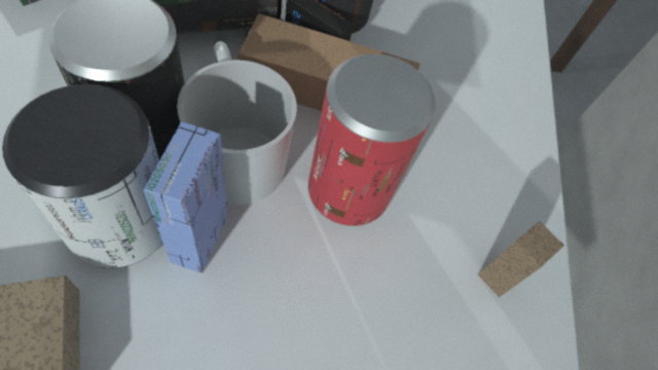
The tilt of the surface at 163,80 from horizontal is 90 deg.
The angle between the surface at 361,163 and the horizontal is 90 deg.
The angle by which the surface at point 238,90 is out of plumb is 2 deg.
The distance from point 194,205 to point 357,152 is 9.8 centimetres.
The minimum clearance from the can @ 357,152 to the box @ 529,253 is 8.4 centimetres.
